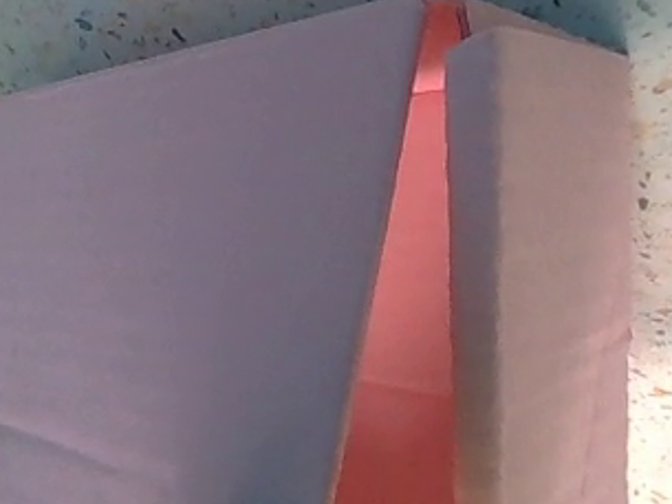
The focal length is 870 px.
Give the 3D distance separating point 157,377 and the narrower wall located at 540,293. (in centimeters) 4.7
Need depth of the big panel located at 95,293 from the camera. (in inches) 4.7
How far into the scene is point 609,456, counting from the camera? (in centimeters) 12.0
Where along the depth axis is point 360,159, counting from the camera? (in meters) 0.092
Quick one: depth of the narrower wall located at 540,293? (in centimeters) 10.2
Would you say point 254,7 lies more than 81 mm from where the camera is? yes
